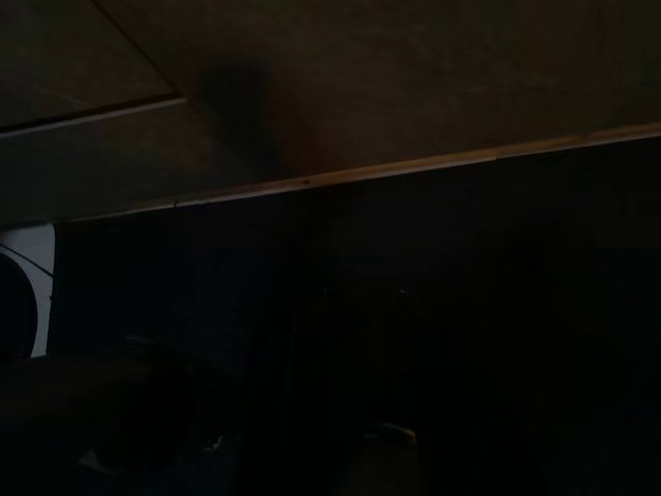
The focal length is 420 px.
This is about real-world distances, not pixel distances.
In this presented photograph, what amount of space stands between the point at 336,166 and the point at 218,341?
13.55 inches

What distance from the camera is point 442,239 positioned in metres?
0.63

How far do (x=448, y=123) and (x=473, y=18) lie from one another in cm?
17.9

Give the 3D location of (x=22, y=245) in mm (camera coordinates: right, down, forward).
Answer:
(-609, 8, 815)

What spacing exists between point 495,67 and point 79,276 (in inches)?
30.32

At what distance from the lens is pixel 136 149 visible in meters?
0.50

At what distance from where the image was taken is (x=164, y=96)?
0.40m

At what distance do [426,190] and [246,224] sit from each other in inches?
11.92

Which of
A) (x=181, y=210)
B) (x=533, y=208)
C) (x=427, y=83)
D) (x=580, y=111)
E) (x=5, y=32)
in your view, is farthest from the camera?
(x=181, y=210)

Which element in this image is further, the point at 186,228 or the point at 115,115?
the point at 186,228

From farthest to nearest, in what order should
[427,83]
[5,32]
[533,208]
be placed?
1. [533,208]
2. [427,83]
3. [5,32]

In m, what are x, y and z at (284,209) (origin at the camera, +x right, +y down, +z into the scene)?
(-0.076, -0.054, 0.691)

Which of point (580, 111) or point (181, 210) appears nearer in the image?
point (580, 111)

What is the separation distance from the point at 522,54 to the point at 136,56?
34.7 cm

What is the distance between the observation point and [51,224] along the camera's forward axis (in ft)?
2.60

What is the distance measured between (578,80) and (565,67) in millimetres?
36

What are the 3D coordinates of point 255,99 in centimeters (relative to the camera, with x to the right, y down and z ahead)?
(-7.6, -14.4, 42.2)

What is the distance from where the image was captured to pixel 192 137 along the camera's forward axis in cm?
48.5

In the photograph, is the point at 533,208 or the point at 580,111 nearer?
the point at 580,111

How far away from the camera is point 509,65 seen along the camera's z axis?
405 millimetres

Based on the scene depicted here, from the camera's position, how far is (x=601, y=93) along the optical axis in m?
0.47

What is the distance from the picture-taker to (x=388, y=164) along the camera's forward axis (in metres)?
0.63

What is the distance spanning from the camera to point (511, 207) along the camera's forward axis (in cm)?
62.5
